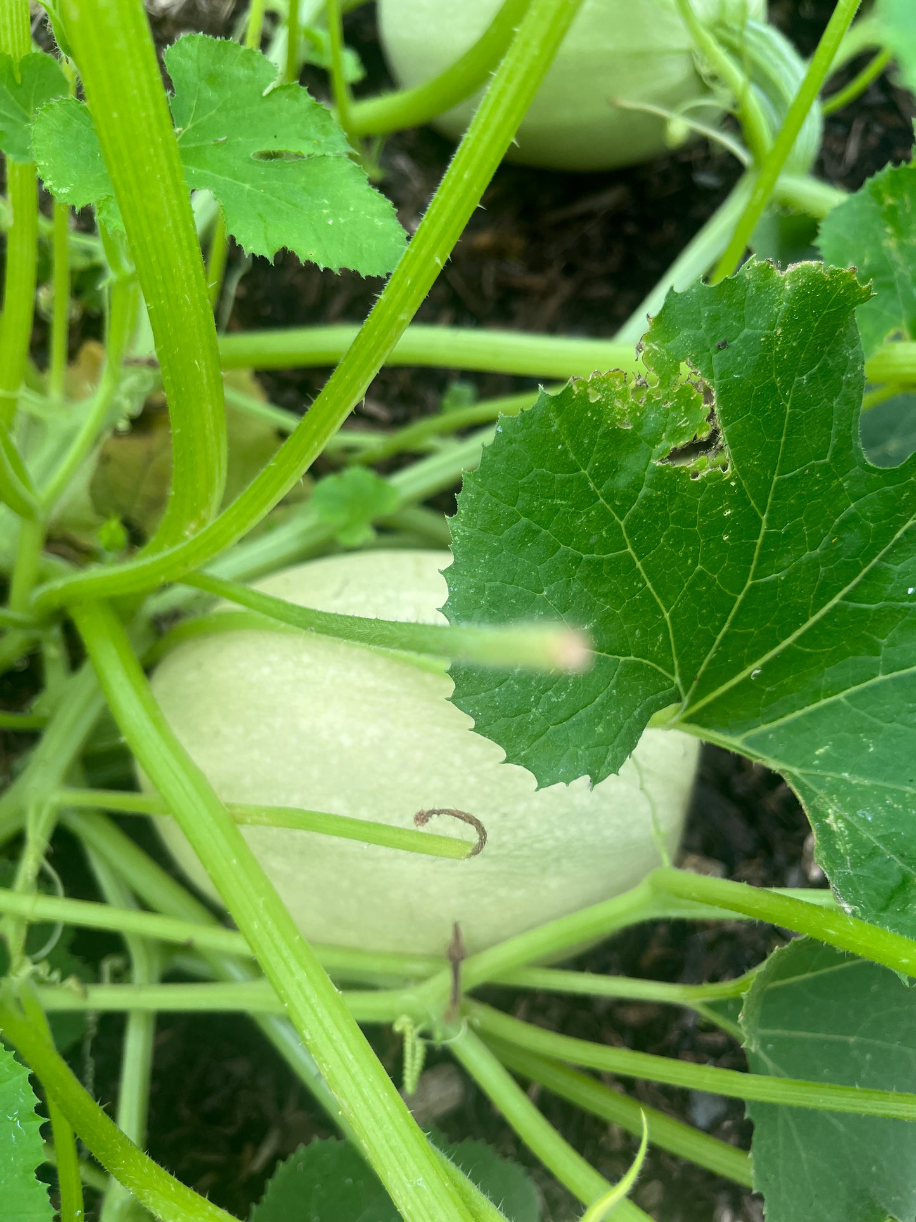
I'm about to grab the unripe squash fruit at (399, 773). How wide is it?
1: 0.132 m
2: 0.073 m
1
How far does the camera sit from the unripe squash fruit at (399, 773)?
1: 0.537 m
2: 0.939 m
1
